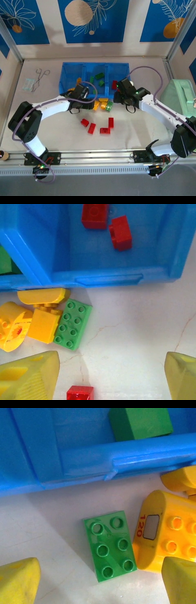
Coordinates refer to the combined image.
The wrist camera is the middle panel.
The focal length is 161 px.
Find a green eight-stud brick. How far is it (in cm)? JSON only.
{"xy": [73, 324], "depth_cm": 21.4}
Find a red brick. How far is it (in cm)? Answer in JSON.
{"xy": [79, 393], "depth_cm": 20.3}
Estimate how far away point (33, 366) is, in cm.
7.2
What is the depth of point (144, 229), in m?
0.22
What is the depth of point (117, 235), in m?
0.20
